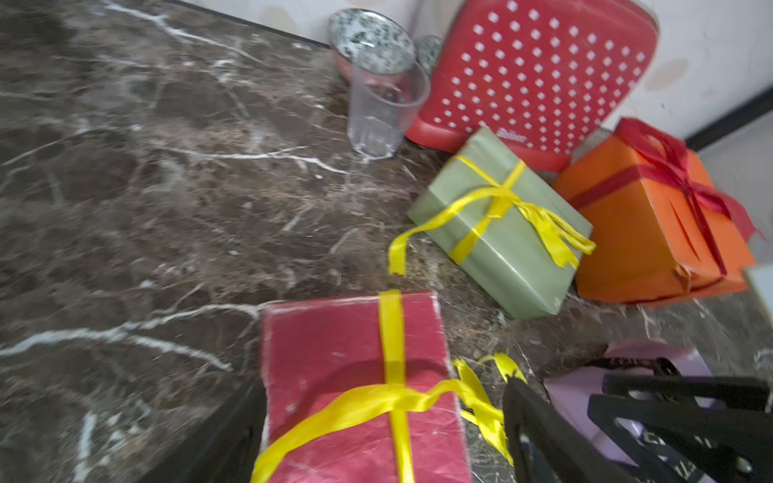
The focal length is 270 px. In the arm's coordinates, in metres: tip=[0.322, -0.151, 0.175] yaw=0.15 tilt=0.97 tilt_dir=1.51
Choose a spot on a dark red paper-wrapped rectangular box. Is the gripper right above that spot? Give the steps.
Dark red paper-wrapped rectangular box: pixel (323, 358)
Spot straight below the gripper: (344, 391)
Error right in the picture ≈ -0.014 m
Error up in the picture ≈ 0.017 m
Picture right, in the arm's axes = (cos(yaw), sin(yaw)) = (cos(0.15), sin(0.15)) = (0.989, 0.149)
Picture up, in the arm's axes = (-sin(yaw), cos(yaw)) = (-0.149, 0.989)
Move = error right * picture right + error up * picture up = -0.014 * (0.989, 0.149) + 0.017 * (-0.149, 0.989) = (-0.016, 0.015) m
Target = tip + move = (0.322, -0.151) + (-0.016, 0.015) = (0.306, -0.136) m
Length of the move = sqrt((-0.016)^2 + 0.015^2) = 0.022 m
Lined up (within 0.02 m)? 0.022 >= 0.02, so no
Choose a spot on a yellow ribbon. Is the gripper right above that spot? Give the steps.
Yellow ribbon: pixel (557, 234)
Spot straight below the gripper: (344, 391)
Error right in the picture ≈ 0.216 m
Error up in the picture ≈ 0.134 m
Picture right, in the arm's axes = (cos(yaw), sin(yaw)) = (cos(0.15), sin(0.15)) = (0.989, 0.149)
Picture up, in the arm's axes = (-sin(yaw), cos(yaw)) = (-0.149, 0.989)
Move = error right * picture right + error up * picture up = 0.216 * (0.989, 0.149) + 0.134 * (-0.149, 0.989) = (0.194, 0.165) m
Target = tip + move = (0.322, -0.151) + (0.194, 0.165) = (0.516, 0.014) m
Length of the move = sqrt(0.194^2 + 0.165^2) = 0.255 m
Lined up (within 0.02 m)? 0.255 >= 0.02, so no
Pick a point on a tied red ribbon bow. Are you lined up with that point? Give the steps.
Tied red ribbon bow: pixel (666, 170)
Spot straight below the gripper: (344, 391)
Error right in the picture ≈ 0.355 m
Error up in the picture ≈ 0.209 m
Picture right, in the arm's axes = (cos(yaw), sin(yaw)) = (cos(0.15), sin(0.15)) = (0.989, 0.149)
Picture up, in the arm's axes = (-sin(yaw), cos(yaw)) = (-0.149, 0.989)
Move = error right * picture right + error up * picture up = 0.355 * (0.989, 0.149) + 0.209 * (-0.149, 0.989) = (0.320, 0.260) m
Target = tip + move = (0.322, -0.151) + (0.320, 0.260) = (0.642, 0.109) m
Length of the move = sqrt(0.320^2 + 0.260^2) = 0.412 m
Lined up (within 0.02 m)? 0.412 >= 0.02, so no
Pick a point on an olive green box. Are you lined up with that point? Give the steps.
Olive green box: pixel (508, 262)
Spot straight below the gripper: (344, 391)
Error right in the picture ≈ 0.158 m
Error up in the picture ≈ 0.103 m
Picture right, in the arm's axes = (cos(yaw), sin(yaw)) = (cos(0.15), sin(0.15)) = (0.989, 0.149)
Picture up, in the arm's axes = (-sin(yaw), cos(yaw)) = (-0.149, 0.989)
Move = error right * picture right + error up * picture up = 0.158 * (0.989, 0.149) + 0.103 * (-0.149, 0.989) = (0.141, 0.125) m
Target = tip + move = (0.322, -0.151) + (0.141, 0.125) = (0.463, -0.026) m
Length of the move = sqrt(0.141^2 + 0.125^2) = 0.188 m
Lined up (within 0.02 m)? 0.188 >= 0.02, so no
